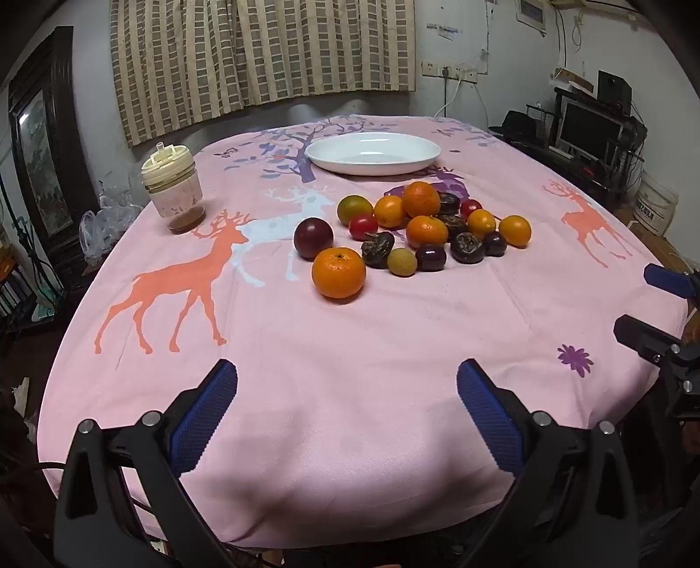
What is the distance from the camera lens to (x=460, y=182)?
393 mm

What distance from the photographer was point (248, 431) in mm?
146

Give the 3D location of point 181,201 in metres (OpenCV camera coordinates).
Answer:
(-0.231, -0.122, 0.313)

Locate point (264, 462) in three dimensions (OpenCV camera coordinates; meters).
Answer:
(-0.048, 0.103, 0.128)

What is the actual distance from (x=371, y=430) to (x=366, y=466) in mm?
22

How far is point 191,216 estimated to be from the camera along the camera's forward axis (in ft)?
1.123

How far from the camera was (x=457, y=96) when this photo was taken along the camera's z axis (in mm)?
1091

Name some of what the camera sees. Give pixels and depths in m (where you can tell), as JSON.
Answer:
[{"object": "monitor", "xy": [586, 127]}, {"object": "pink deer-print tablecloth", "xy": [350, 350], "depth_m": 0.192}, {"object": "cream lid", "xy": [168, 166], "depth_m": 0.273}, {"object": "empty white oval plate", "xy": [373, 153], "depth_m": 0.513}]

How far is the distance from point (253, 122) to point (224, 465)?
1.350m

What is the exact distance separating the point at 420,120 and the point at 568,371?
894 mm

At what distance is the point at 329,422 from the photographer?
0.475 ft

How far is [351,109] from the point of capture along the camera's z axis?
1.110 metres

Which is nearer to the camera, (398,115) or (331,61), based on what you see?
(331,61)

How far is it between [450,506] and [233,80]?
126.7 cm

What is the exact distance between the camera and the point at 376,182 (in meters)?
0.396

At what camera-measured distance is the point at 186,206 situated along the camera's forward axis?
0.322 meters

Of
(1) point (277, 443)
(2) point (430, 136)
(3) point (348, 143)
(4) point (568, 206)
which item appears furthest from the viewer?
(2) point (430, 136)

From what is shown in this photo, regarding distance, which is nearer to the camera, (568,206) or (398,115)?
(568,206)
